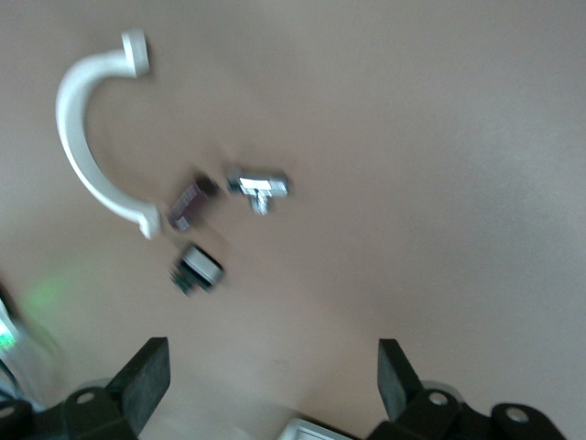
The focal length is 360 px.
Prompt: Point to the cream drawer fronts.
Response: Not visible

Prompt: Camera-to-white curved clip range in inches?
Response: 14.2 inches

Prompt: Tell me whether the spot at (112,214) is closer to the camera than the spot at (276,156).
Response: No

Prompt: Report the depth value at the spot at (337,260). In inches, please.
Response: 15.3 inches

